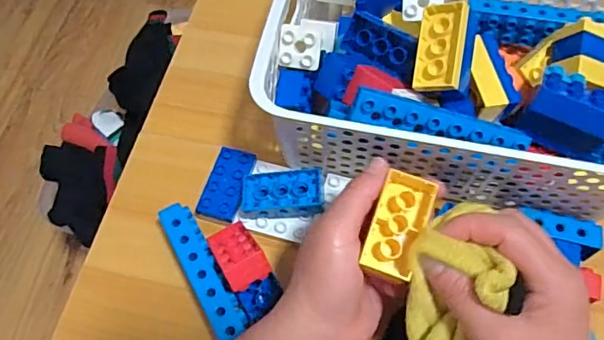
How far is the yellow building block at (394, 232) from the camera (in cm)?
32.4
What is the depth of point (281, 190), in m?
0.406
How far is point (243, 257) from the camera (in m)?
0.383
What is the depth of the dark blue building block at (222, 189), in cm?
43.5
